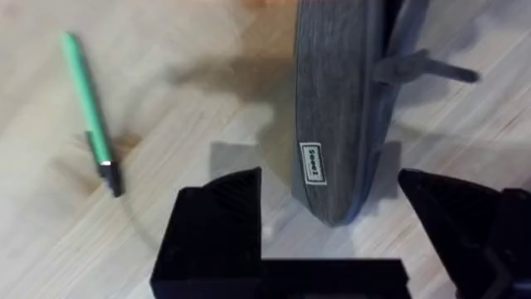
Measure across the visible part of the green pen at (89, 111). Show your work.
Physical size ≈ 14.6 cm
Edge pixels: (65, 32), (116, 196)
Size in the image = √((116 - 65)² + (196 - 32)²) = 172 px
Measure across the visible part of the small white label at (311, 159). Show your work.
Physical size ≈ 3.5 cm
Edge pixels: (309, 143), (316, 184)
Size in the image = √((316 - 309)² + (184 - 143)²) = 42 px
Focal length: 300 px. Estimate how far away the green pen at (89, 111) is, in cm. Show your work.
Depth = focal length × physical size / size in the image = 300 × 14.6 / 172 = 25.5 cm
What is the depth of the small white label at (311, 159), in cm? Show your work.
Depth = focal length × physical size / size in the image = 300 × 3.5 / 42 = 25.0 cm
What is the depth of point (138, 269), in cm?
29.6
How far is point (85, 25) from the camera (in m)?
0.258
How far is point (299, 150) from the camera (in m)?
0.256
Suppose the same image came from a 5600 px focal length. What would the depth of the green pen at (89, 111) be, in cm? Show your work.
Depth = focal length × physical size / size in the image = 5600 × 14.6 / 172 = 475.3 cm
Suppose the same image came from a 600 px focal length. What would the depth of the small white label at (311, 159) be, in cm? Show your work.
Depth = focal length × physical size / size in the image = 600 × 3.5 / 42 = 50.0 cm
